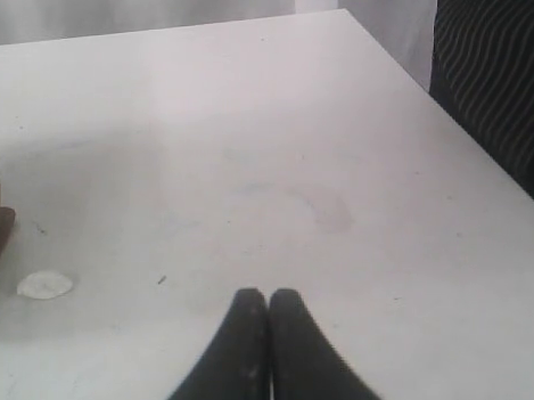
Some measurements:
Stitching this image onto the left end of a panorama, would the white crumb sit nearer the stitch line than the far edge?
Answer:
No
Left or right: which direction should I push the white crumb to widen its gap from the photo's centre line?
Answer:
Left
